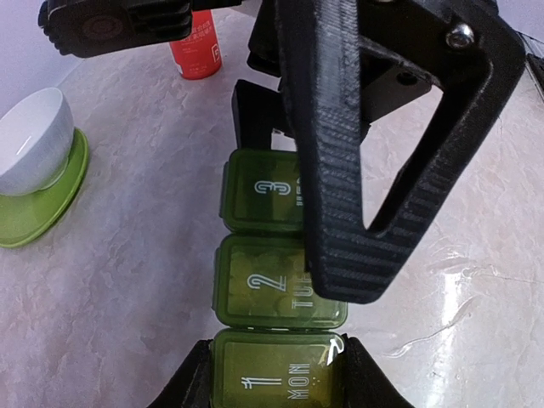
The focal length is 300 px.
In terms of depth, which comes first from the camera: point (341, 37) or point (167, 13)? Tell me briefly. Point (341, 37) is in front.
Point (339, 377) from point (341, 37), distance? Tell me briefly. I'd say 88 millimeters.
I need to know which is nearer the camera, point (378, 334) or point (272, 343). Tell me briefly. Point (272, 343) is nearer the lens.
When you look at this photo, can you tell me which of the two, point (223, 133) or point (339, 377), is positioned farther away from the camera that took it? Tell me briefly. Point (223, 133) is the farther one.
